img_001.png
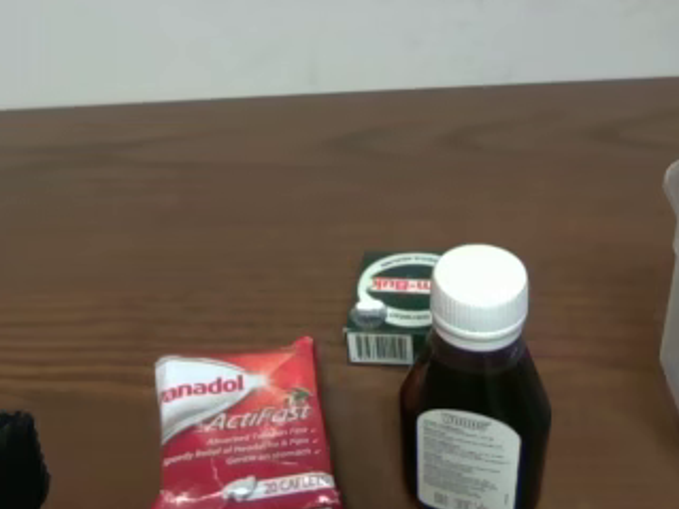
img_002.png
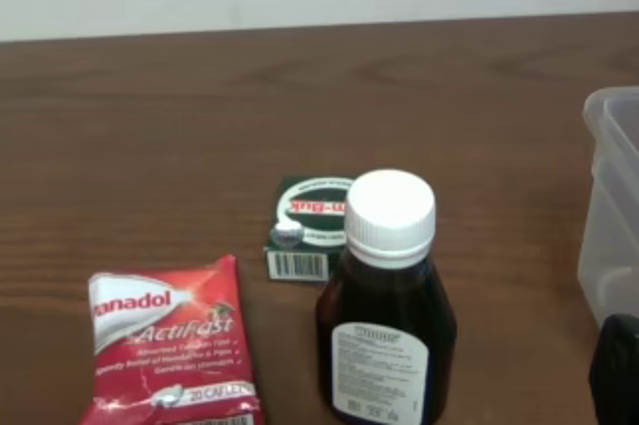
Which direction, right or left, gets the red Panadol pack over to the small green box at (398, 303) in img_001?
right

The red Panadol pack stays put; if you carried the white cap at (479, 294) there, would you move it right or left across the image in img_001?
left

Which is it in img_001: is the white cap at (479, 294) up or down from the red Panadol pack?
up

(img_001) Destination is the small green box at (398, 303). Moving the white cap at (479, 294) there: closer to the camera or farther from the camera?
farther

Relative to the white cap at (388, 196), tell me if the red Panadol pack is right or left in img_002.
left

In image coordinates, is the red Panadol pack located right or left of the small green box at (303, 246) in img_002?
left

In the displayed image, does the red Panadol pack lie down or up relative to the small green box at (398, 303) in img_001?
down

